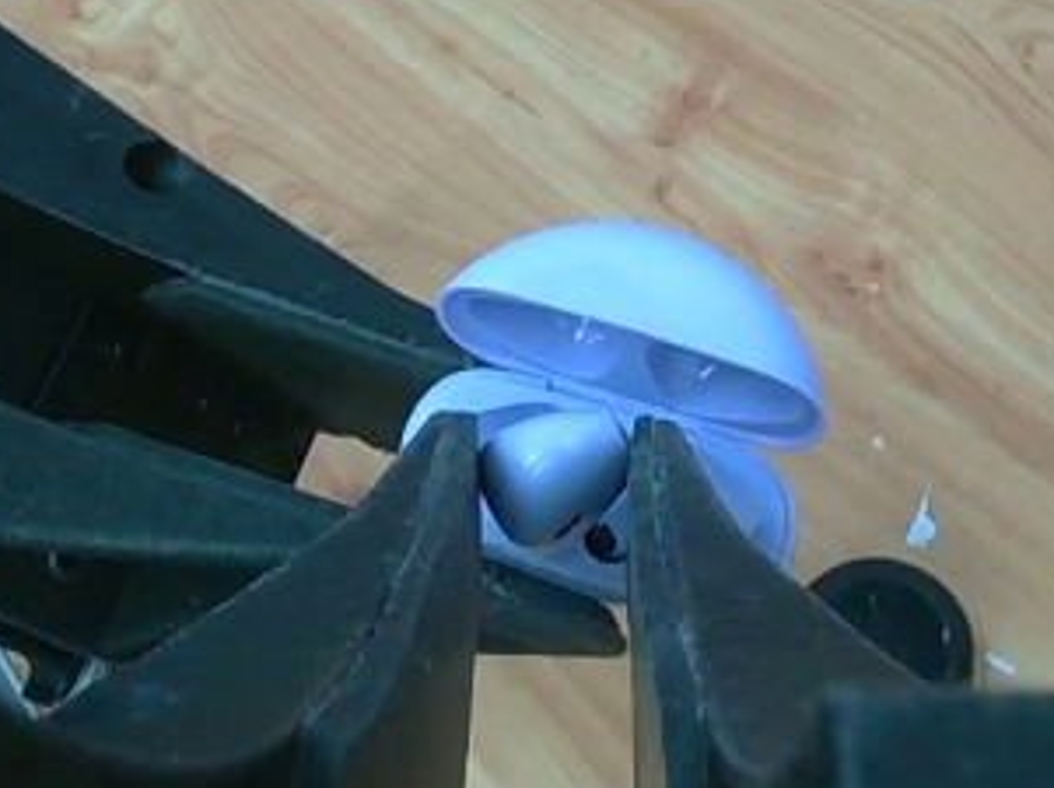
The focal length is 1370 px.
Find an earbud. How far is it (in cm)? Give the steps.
Location: (551, 471)
Edge pixels: (533, 419), (583, 519)
Span in pixels = √((583 - 533)² + (519 - 419)²) = 112 px
True span ≈ 1.3 cm
Depth = focal length · true span / span in pixels = 1370 · 1.3 / 112 = 15.9 cm
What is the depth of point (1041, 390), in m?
0.386
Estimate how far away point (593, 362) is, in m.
0.162
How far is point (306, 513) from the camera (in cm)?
17.3
